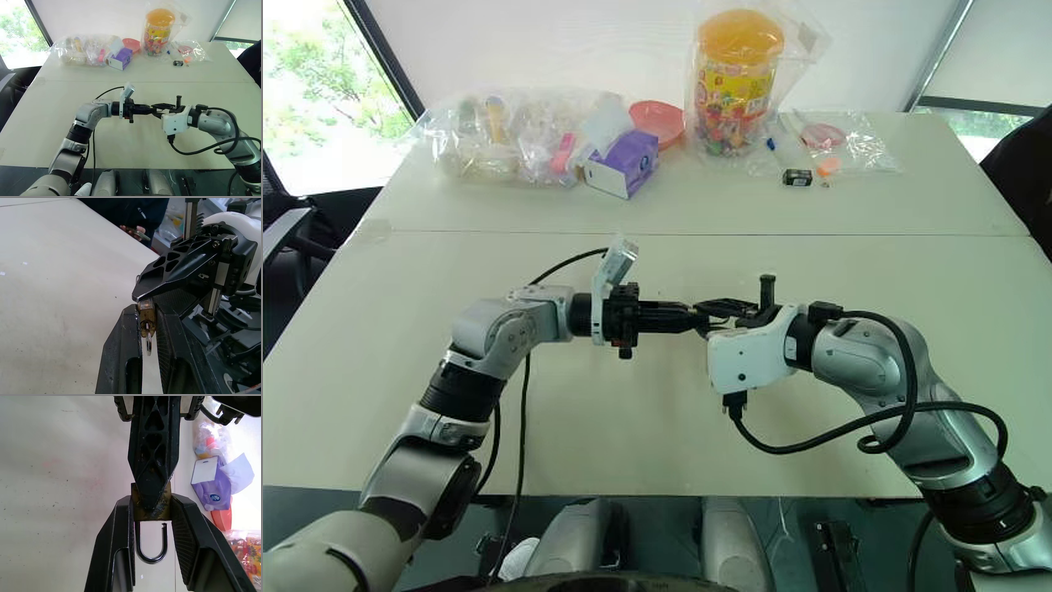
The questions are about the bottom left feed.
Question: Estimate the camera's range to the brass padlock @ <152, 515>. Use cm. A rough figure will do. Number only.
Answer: 9

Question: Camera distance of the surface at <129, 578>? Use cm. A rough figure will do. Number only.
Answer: 6

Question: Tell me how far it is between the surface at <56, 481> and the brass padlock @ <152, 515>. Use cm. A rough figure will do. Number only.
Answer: 10

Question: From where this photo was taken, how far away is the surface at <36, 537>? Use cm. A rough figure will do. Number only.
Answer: 12

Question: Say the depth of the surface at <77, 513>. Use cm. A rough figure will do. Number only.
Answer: 15

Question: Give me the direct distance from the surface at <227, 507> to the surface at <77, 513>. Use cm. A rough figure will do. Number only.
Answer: 38

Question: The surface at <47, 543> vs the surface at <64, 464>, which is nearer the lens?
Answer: surface at <47, 543>

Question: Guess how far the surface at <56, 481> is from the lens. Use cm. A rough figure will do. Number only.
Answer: 14

